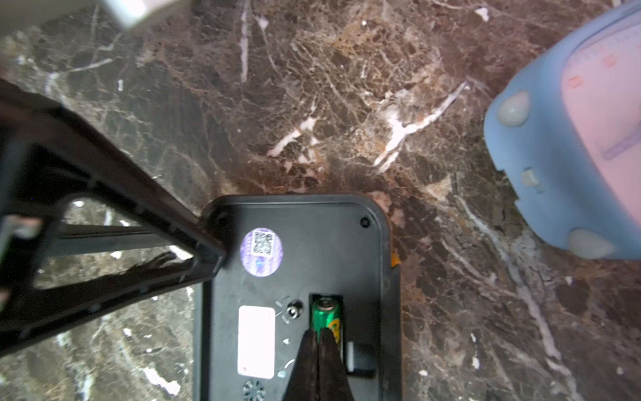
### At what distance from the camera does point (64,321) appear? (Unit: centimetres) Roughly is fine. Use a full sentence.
The depth of point (64,321) is 7 centimetres.

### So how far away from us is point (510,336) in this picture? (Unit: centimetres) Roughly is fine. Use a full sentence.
From the lens, point (510,336) is about 13 centimetres away.

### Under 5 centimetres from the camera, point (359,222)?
No.

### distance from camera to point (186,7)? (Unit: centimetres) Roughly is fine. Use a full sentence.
Point (186,7) sits 18 centimetres from the camera.

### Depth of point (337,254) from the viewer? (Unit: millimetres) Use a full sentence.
Relative to the camera, point (337,254) sits at a depth of 113 millimetres.

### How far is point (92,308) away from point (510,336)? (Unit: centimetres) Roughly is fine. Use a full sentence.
The distance of point (92,308) from point (510,336) is about 20 centimetres.

